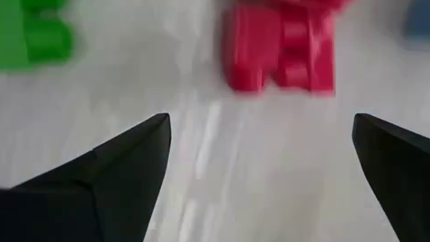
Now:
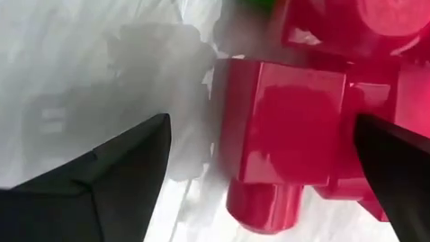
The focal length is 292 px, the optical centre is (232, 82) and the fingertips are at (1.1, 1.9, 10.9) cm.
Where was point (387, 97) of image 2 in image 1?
[305, 32]
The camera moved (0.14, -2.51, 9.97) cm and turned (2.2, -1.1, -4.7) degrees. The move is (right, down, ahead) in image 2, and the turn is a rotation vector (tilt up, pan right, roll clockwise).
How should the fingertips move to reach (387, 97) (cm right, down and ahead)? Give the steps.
Match in image 1: (305, 32)
Lens distortion: small
Corrected for the turn = (305, 32) rotated by (-2.2, 1.1, 4.7) degrees = (314, 50)
Parallax in x = 314 - 387 = -73 px
Pixels from centre = 314 - 232 = 82 px
Depth = (focal length * move right - pixels from centre * move ahead) / parallax = (292 * 0.14 - 82 * 9.97) / (-73) = (40.88 - 817.54) / (-73) = -776.66 / (-73) = 10.6 cm
Right of the camera = (x - centre x) * depth / focal length = (387 - 232) * 10.6 / 292 = 5.6 cm
Down from the camera = (y - centre y) * depth / focal length = (97 - 82) * 10.6 / 292 = 0.5 cm
Offset = (right, down, depth) - fingertips = (5.6, 0.5, 10.6) - (1.1, 1.9, 10.9) = (4.5, -1.4, -0.3) cm
Between the fingers? maybe
